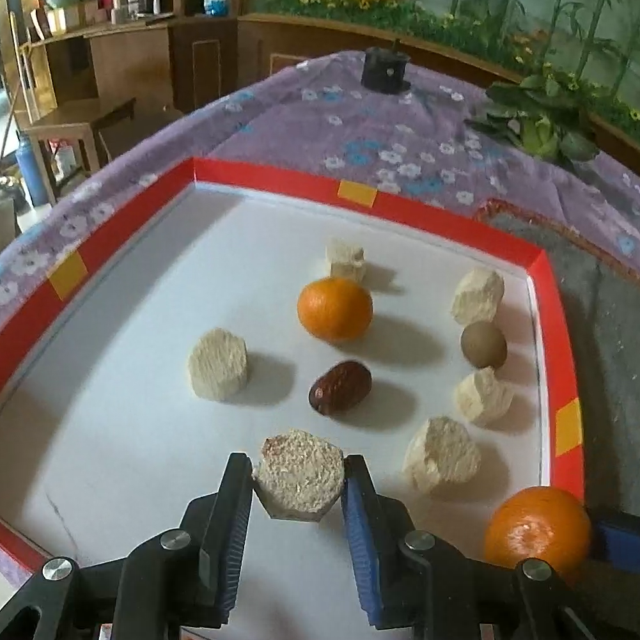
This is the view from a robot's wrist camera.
the pale hexagonal cake seen at column 298, row 481 measured width ... 1.0 in
farther from viewpoint the dark red date seen at column 339, row 387 vs the orange mandarin seen at column 538, row 526 ... the dark red date
width of the dark red date seen at column 339, row 387 in scene ... 0.7 in
deeper object, the brown round fruit seen at column 483, row 344 vs the leafy plant seen at column 543, row 120 ... the leafy plant
